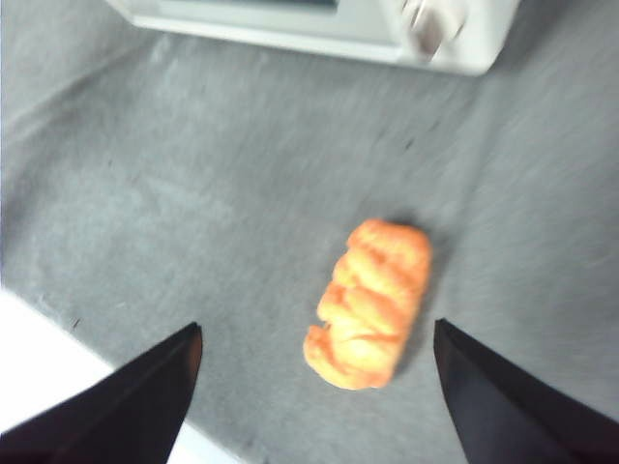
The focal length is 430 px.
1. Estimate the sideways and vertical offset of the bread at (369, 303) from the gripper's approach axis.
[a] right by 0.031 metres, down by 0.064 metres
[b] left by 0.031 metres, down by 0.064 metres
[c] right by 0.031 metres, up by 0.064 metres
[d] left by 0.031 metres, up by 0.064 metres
[a] right by 0.031 metres, down by 0.064 metres
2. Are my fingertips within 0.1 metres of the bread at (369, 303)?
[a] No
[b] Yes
[a] No
